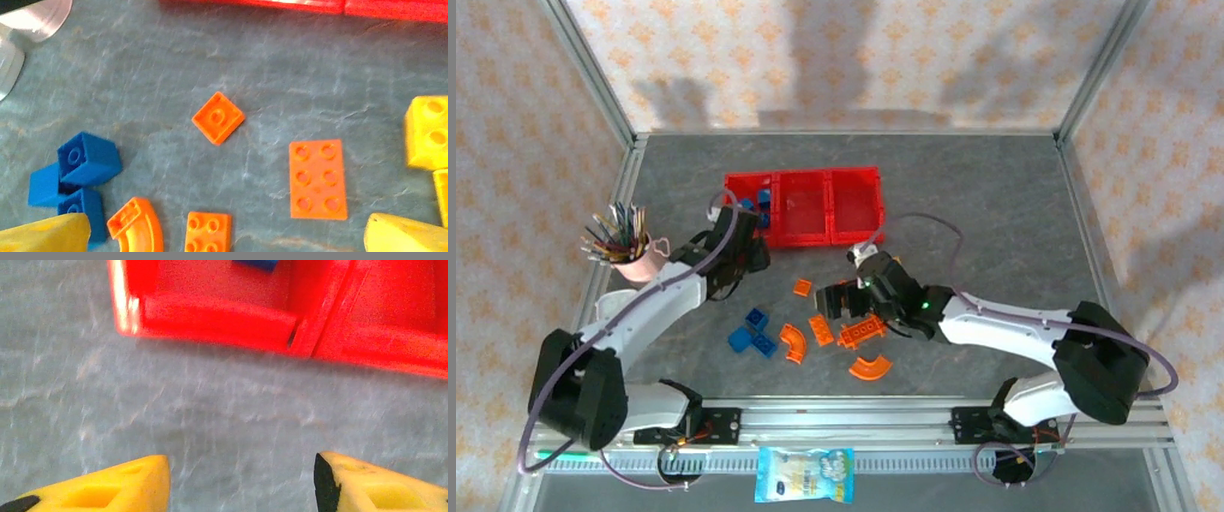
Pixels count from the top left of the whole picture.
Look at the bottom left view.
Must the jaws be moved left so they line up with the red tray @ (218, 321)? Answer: yes
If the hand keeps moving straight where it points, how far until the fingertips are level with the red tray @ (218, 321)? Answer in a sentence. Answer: Counting only the direction the gripper points, the red tray @ (218, 321) is ahead of the jaw tips by 9.6 cm.
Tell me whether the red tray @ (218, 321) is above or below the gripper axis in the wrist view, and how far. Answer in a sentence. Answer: Measured in the wrist cam image, the red tray @ (218, 321)'s vertical distance from the end effector's aim line is 1.6 cm up.
